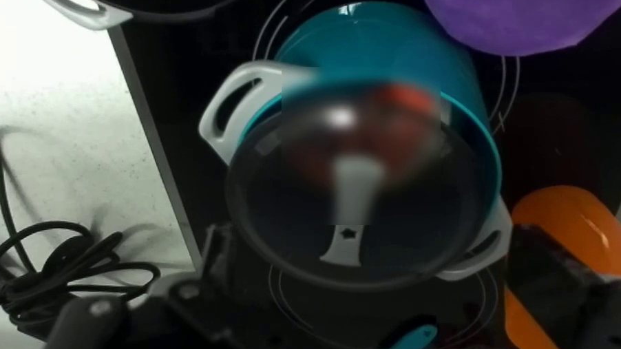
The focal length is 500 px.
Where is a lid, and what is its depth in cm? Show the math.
Pixel: (356, 199)
Edge pixels: (227, 206), (482, 172)
Size in pixels = √((482 - 227)² + (206 - 172)²) = 257 px
True size ≈ 10.9 cm
Distance = focal length · true size / size in pixels = 500 · 10.9 / 257 = 21.2 cm
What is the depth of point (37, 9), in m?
0.291
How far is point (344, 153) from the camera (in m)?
0.193
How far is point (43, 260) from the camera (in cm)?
46.1
